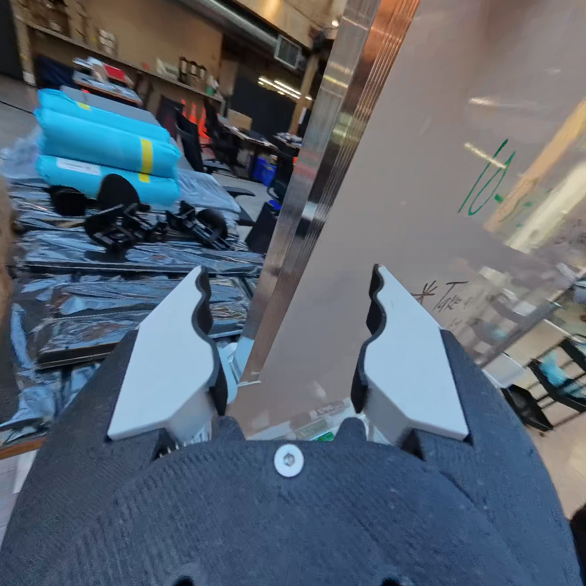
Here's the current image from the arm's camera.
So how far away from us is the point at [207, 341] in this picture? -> 8.5 centimeters.
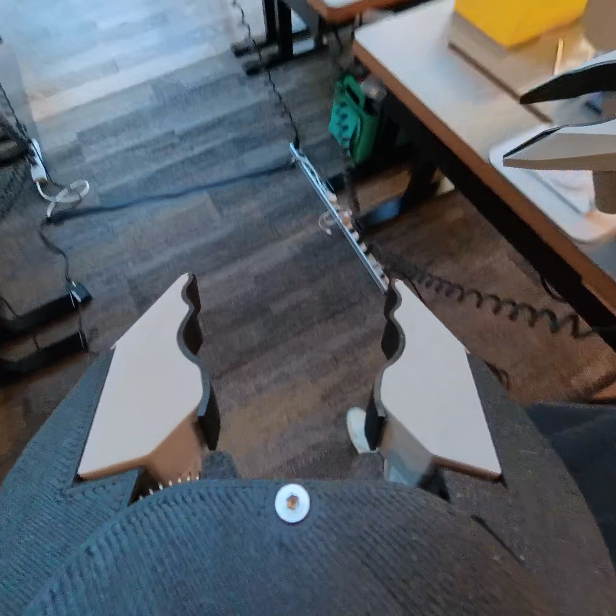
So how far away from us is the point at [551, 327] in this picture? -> 61.5 centimeters.
